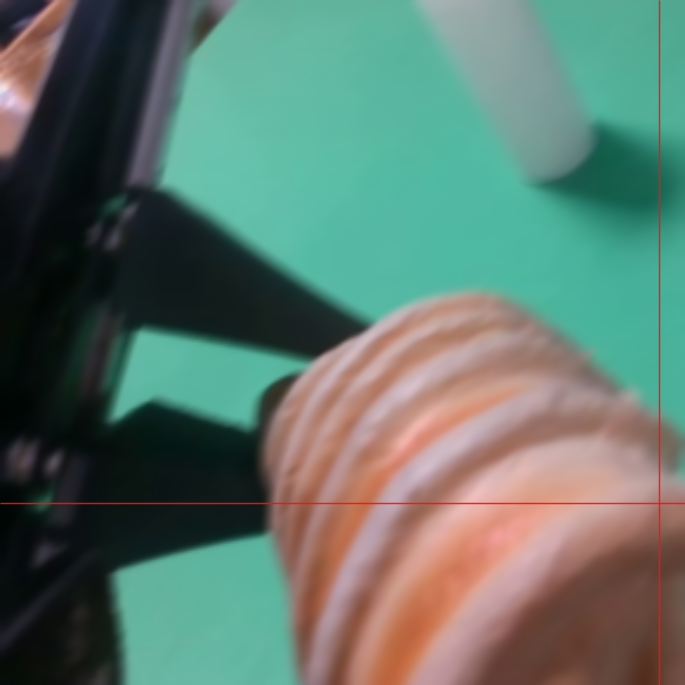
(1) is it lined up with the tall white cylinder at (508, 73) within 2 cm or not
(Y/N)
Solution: N
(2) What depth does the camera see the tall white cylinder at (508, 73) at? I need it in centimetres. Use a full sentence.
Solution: The range from the camera to the tall white cylinder at (508, 73) is 47.2 cm.
